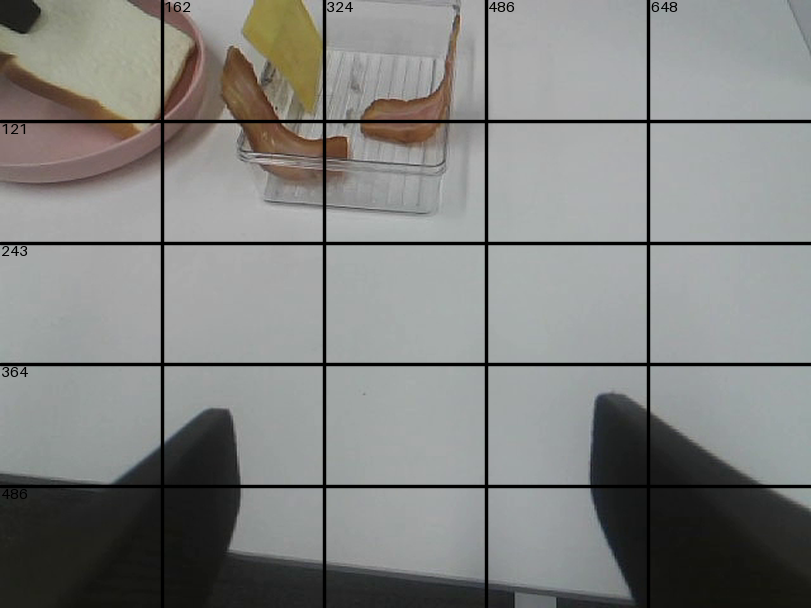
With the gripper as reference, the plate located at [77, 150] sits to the left.
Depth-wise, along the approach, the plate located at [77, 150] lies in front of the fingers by 356 mm.
